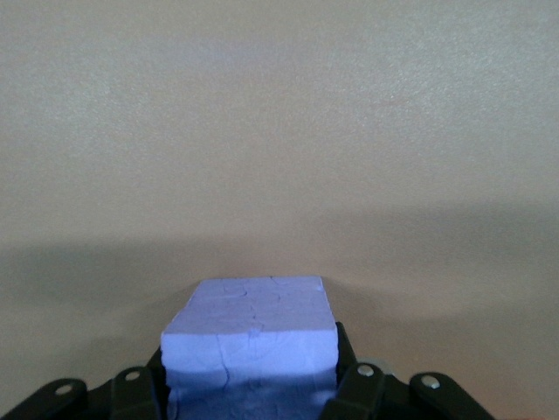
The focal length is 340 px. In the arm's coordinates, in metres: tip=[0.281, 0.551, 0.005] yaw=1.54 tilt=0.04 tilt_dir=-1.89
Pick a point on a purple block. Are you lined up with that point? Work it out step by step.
Purple block: pixel (249, 349)
Where the gripper would land: (259, 334)
Error right in the picture ≈ 0.001 m
Error up in the picture ≈ 0.019 m, ignoring height (the point only appears below the landing spot because of the viewpoint)
Picture right, in the arm's axes = (cos(yaw), sin(yaw)) = (cos(1.54), sin(1.54)) = (0.031, 1.000)
Picture up, in the arm's axes = (-sin(yaw), cos(yaw)) = (-1.000, 0.031)
Move = error right × picture right + error up × picture up = 0.001 × (0.031, 1.000) + 0.019 × (-1.000, 0.031) = (-0.019, 0.002) m
New position = tip + move = (0.281, 0.551) + (-0.019, 0.002) = (0.262, 0.553) m
Length of the move = √((-0.019)² + 0.002²) = 0.019 m
Lined up (within 0.02 m)? 0.019 < 0.02, so yes
